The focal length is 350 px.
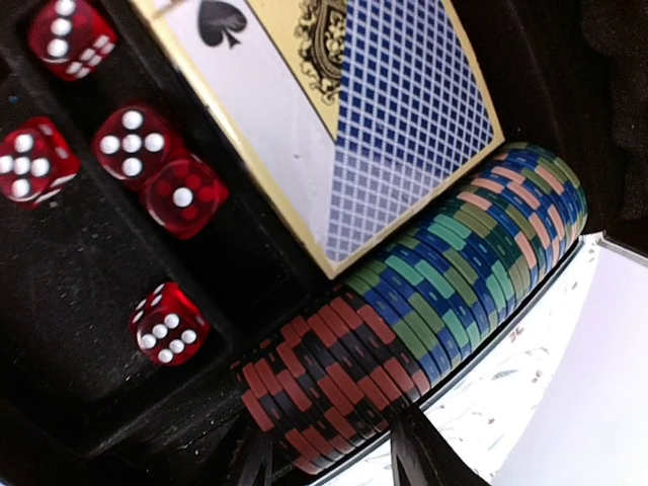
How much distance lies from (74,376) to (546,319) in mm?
223

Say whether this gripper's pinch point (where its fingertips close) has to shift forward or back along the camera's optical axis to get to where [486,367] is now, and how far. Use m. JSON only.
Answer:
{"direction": "forward", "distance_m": 0.065}

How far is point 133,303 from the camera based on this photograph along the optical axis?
3.15 inches

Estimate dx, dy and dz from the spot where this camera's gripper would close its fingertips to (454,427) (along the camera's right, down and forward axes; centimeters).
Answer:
(7.1, 5.2, 7.2)

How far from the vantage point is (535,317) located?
16.4 cm

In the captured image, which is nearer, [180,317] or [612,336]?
[180,317]

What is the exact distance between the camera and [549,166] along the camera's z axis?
8.8 cm

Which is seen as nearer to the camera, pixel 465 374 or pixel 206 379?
pixel 206 379

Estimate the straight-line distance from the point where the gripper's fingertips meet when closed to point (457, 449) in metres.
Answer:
0.14

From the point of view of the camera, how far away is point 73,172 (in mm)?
61

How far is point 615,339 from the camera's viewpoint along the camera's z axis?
17.5 cm

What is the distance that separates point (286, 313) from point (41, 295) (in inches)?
2.69

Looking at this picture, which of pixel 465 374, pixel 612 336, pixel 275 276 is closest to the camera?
pixel 275 276

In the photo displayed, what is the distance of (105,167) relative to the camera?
0.205ft

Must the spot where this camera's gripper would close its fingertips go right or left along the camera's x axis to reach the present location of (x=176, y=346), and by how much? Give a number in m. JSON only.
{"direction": "left", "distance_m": 0.040}

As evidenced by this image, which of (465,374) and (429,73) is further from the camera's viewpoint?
(465,374)

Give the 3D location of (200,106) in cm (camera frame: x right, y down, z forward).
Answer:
(-2.5, -2.7, 6.3)

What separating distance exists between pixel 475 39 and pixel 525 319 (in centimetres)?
14.3

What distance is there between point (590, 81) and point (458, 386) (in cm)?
14.5

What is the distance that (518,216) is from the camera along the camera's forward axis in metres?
0.08

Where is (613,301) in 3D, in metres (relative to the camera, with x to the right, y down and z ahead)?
(0.199, 0.041, 0.180)

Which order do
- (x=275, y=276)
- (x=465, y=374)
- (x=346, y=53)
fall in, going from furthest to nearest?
(x=465, y=374) → (x=275, y=276) → (x=346, y=53)

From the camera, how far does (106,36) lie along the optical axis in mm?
54

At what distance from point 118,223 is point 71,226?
13mm

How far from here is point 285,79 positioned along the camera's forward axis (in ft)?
0.21

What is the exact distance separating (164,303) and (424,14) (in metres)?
0.10

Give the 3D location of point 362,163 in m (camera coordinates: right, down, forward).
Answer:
(0.008, -0.017, 0.075)
